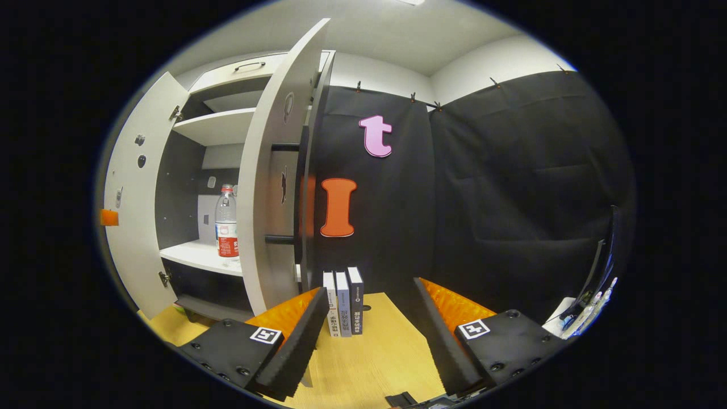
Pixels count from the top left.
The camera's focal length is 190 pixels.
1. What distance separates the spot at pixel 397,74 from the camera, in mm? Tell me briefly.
Depth: 1378 mm.
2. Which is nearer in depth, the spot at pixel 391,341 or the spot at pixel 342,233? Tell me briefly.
The spot at pixel 391,341, it seems.
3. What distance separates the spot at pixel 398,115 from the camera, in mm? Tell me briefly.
Depth: 920 mm.
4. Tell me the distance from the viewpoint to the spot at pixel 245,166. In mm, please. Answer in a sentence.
I'd say 114 mm.
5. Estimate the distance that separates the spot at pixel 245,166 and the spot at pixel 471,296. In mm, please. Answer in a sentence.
I get 1037 mm.
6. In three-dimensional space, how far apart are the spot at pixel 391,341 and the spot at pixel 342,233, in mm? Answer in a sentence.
I'd say 540 mm.
